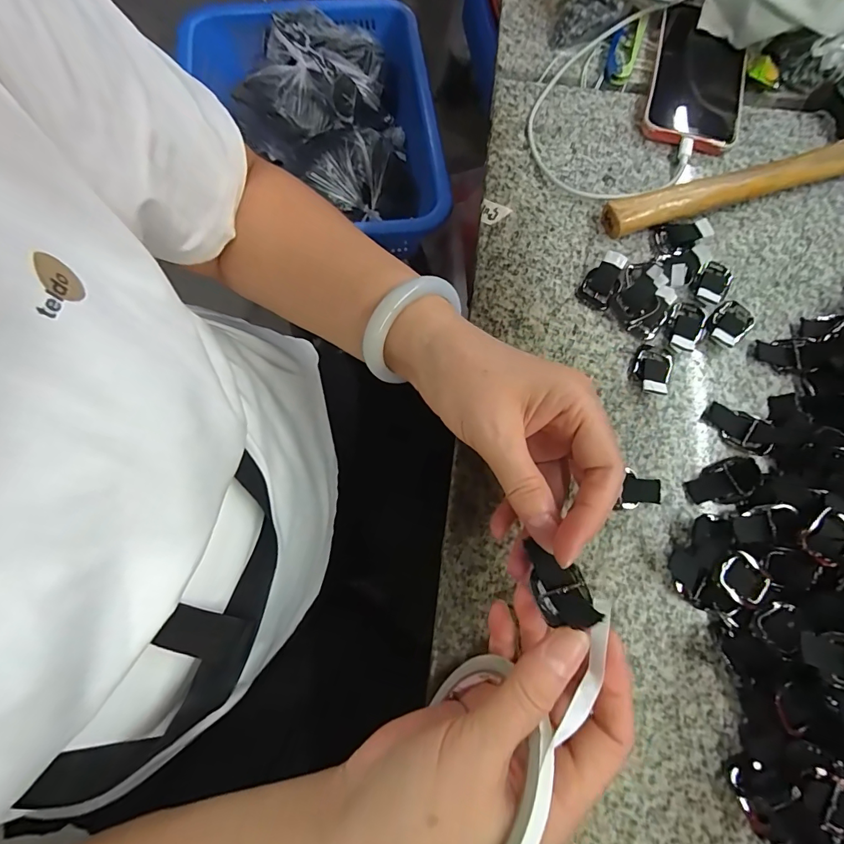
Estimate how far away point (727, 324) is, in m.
0.298
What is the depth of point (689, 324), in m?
0.295
